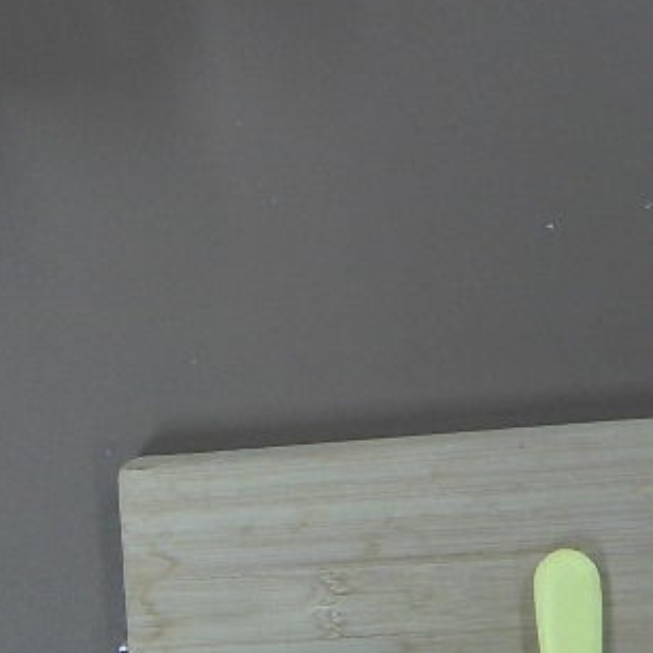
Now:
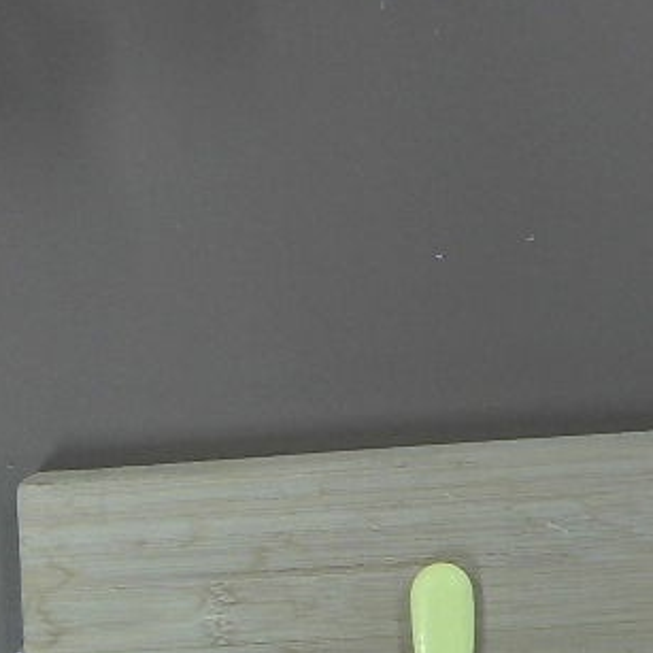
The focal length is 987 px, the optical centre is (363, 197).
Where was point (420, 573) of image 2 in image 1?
[542, 560]
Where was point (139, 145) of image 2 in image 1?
[235, 117]
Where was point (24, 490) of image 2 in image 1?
[125, 475]
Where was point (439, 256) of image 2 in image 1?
[551, 227]
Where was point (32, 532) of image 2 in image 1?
[135, 519]
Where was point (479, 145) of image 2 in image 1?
[591, 110]
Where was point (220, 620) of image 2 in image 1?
[331, 610]
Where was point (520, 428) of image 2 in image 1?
[642, 408]
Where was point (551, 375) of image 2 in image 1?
out of view
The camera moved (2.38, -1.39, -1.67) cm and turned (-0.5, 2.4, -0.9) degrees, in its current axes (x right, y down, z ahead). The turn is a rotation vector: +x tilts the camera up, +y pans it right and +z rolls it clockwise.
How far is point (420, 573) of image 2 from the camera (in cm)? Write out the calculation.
In image 1: (542, 560)
Lens distortion: small
With the camera's turn undone = (542, 560) rotated by (0.5, -2.4, 0.9) degrees = (494, 550)
Disparity in x = 494 - 420 = 74 px
Pixels from centre = 494 - 363 = 131 px
Depth = (focal length * move right - pixels from centre * move ahead) / disparity = (987 * 2.38 - 131 * (-1.67)) / 74 = (2349.06 - (-218.77)) / 74 = 2567.83 / 74 = 34.7 cm
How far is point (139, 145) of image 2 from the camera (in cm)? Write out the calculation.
In image 1: (235, 117)
Lens distortion: small
With the camera's turn undone = (235, 117) rotated by (0.5, -2.4, 0.9) degrees = (194, 105)
Disparity in x = 194 - 139 = 55 px
Pixels from centre = 194 - 363 = -169 px
Depth = (focal length * move right - pixels from centre * move ahead) / disparity = (987 * 2.38 - (-169) * (-1.67)) / 55 = (2349.06 - 282.23) / 55 = 2066.83 / 55 = 37.6 cm
